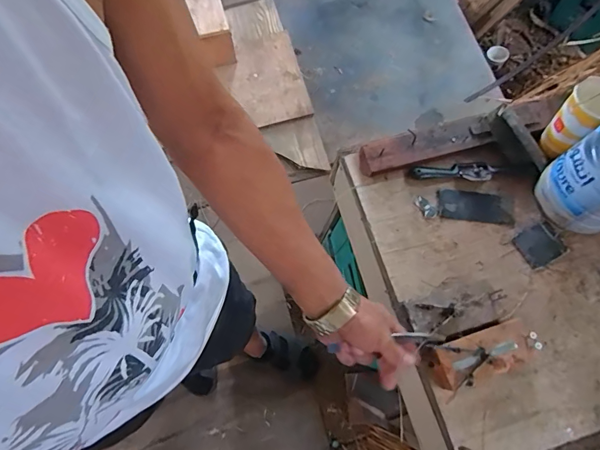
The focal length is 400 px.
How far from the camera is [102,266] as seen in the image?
244 mm

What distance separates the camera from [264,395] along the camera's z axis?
1.248 metres

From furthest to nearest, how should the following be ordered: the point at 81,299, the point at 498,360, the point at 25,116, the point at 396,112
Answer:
the point at 396,112
the point at 498,360
the point at 81,299
the point at 25,116

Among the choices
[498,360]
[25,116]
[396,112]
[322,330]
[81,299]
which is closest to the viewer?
[25,116]

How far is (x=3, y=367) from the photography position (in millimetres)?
206

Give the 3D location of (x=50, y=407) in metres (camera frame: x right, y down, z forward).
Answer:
(-0.158, 0.115, 0.249)

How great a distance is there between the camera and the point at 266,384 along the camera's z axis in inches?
49.47

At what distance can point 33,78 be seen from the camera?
6.06 inches

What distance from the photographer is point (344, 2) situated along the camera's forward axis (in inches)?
66.85

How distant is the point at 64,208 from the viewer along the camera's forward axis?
19.3 centimetres

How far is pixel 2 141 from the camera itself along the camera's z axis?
0.152 metres

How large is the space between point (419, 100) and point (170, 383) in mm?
1431

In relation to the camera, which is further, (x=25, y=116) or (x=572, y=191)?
(x=572, y=191)

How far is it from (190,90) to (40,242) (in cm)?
14.5

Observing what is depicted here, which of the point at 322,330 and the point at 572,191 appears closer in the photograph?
the point at 322,330

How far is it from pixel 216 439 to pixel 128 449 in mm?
255

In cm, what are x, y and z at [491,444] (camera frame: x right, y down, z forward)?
(24.0, 27.5, 50.2)

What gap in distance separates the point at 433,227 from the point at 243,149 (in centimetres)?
35.5

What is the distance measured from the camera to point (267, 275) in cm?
134.8

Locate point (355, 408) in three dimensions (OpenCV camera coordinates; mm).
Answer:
(161, 529, 1148)

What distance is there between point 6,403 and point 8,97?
0.171 m

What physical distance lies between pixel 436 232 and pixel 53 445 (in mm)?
516

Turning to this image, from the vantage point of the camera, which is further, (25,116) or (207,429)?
(207,429)
